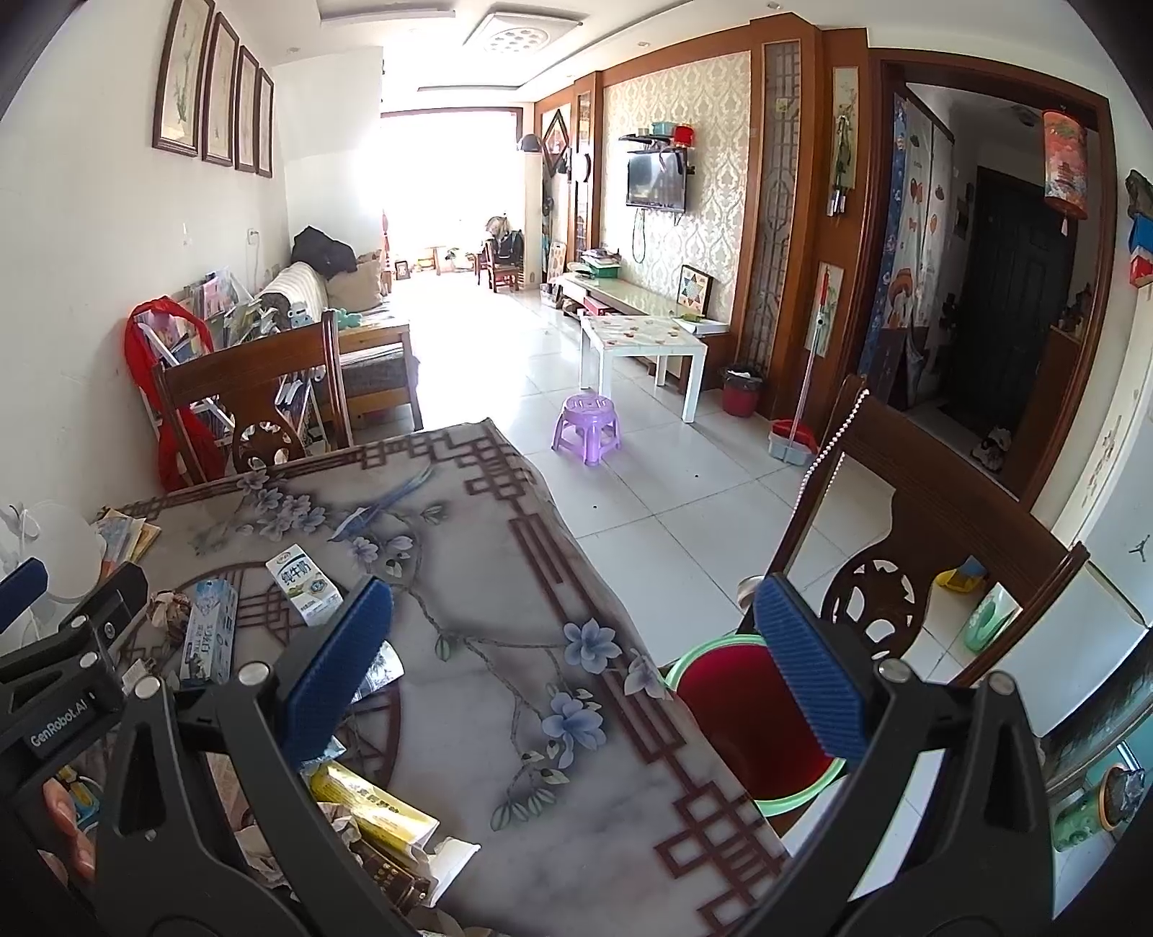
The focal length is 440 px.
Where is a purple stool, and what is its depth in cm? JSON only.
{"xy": [586, 411], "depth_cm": 195.6}
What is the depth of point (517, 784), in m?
0.290
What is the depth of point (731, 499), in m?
1.789
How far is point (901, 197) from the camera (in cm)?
147.7
